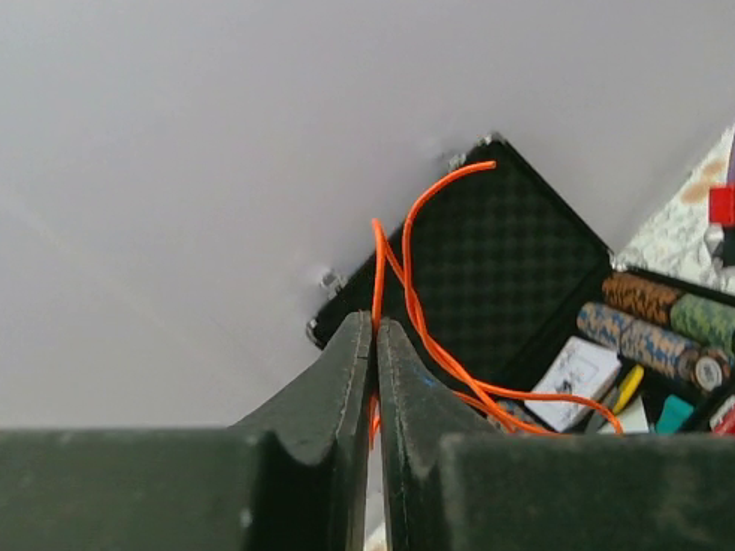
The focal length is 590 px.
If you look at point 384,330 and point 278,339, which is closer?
point 384,330

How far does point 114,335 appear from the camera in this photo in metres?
0.59

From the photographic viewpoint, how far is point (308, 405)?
0.288ft

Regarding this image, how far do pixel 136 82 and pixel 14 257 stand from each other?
20.0cm

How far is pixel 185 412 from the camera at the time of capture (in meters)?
0.63

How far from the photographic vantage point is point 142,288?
59.0 centimetres

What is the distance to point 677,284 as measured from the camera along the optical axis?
569 millimetres

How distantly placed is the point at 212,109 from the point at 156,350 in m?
0.25

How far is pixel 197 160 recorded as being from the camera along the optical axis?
58.2 cm

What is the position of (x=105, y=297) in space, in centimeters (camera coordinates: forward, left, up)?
(58.1, 25.8, -2.2)

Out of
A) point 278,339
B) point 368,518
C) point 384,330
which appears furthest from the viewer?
point 278,339

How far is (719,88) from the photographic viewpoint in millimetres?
735

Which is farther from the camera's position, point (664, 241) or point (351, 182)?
point (664, 241)

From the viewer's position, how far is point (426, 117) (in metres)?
0.64

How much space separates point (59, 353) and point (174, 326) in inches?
4.31

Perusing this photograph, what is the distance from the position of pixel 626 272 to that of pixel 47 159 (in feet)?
1.96

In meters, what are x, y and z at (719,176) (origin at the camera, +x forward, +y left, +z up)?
(0.683, -0.421, 0.118)

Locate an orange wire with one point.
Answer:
(426, 197)
